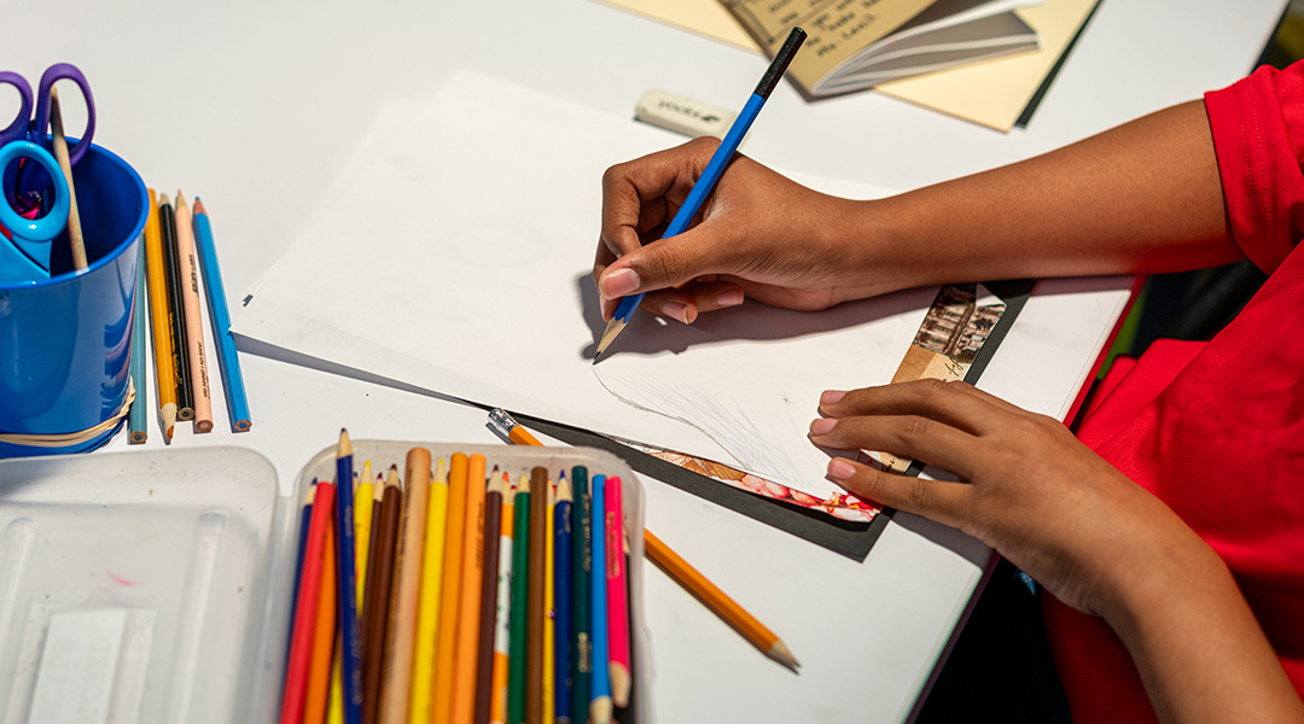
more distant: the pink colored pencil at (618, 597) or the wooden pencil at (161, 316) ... the wooden pencil
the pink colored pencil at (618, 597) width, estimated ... 0.7cm
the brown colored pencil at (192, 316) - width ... 0.8cm
